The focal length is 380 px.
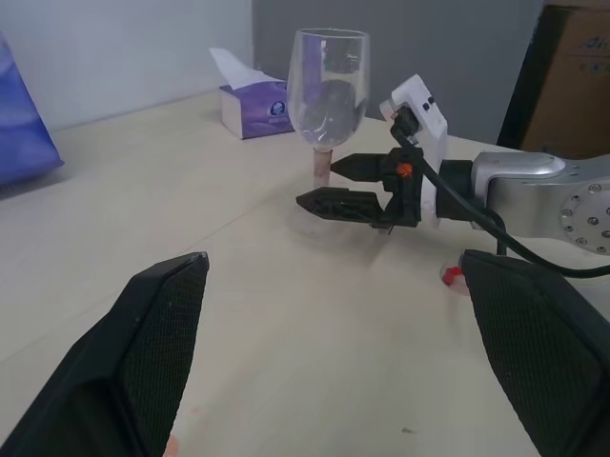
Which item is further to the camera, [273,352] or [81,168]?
[81,168]

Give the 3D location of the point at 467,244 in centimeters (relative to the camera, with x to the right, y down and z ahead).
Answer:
(15.6, 1.2, 36.2)

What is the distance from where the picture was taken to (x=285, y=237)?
0.366 m

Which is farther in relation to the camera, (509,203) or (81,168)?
(81,168)

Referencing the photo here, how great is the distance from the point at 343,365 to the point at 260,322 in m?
0.068

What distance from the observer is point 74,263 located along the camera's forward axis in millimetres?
323

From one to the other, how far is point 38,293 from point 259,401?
0.651ft

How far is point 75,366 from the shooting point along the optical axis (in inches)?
2.31

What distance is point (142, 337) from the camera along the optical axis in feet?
0.214

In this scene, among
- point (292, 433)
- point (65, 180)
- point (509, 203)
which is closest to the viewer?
point (292, 433)

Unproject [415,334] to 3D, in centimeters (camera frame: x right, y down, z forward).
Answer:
(7.8, 7.4, 27.0)

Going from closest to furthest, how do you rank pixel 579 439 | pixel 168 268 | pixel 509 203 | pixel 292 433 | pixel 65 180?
pixel 579 439, pixel 168 268, pixel 292 433, pixel 509 203, pixel 65 180

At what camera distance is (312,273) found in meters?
0.324

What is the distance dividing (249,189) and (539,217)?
296 mm

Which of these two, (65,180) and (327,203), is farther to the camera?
(65,180)

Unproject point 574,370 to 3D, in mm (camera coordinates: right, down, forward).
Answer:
(45, 23, 63)

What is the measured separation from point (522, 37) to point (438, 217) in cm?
54.4

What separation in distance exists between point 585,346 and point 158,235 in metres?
0.353

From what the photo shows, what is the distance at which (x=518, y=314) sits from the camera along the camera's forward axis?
0.254ft

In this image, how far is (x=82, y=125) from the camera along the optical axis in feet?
1.983

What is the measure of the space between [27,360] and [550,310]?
0.291 m

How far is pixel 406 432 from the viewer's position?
0.211 meters

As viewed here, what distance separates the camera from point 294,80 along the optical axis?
30.3cm
